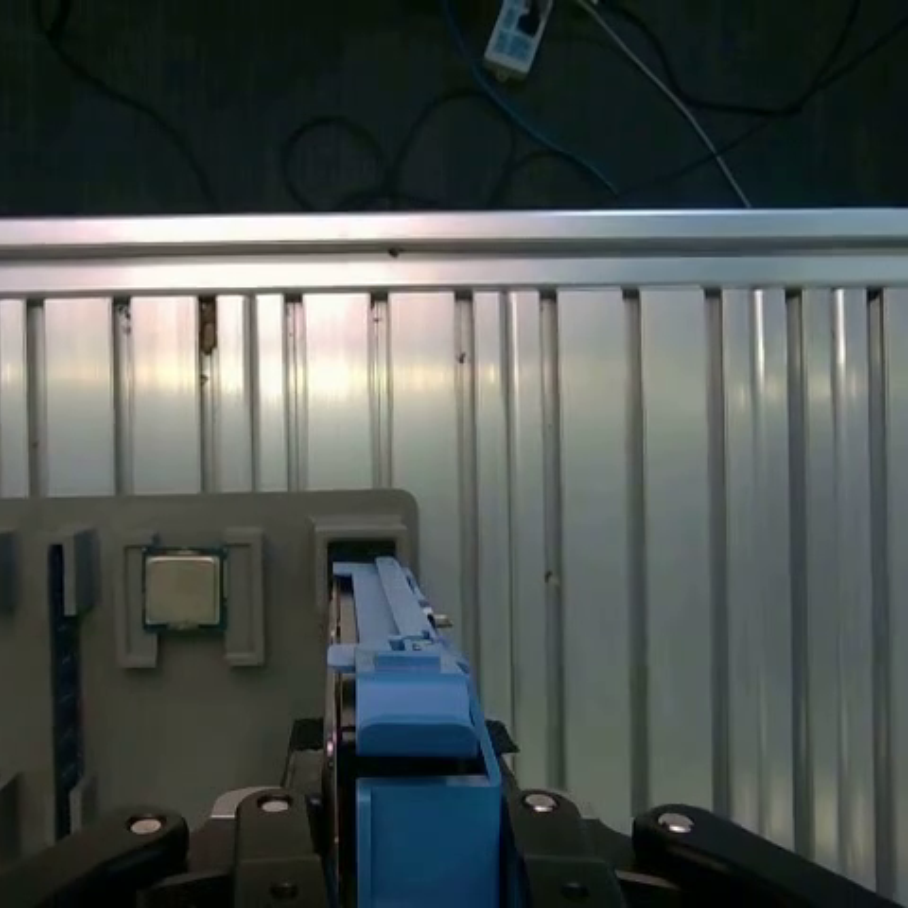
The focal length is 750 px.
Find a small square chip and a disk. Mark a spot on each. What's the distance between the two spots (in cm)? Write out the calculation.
Small square chip: at (180, 591), depth ≈ 32.7 cm
Disk: at (398, 664), depth ≈ 12.9 cm
Offset across the image ≈ 8.4 cm
Depth offset = 32.7 − 12.9 = 19.8 cm
Straight-line distance = √(offset across the image² + depth offset²) = √(8.4² + 19.8²) = 21.5 cm
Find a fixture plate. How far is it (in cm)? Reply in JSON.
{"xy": [8, 755], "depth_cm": 33.9}
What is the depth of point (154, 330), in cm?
34.8
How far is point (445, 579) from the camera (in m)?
0.350
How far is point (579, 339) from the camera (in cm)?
35.4
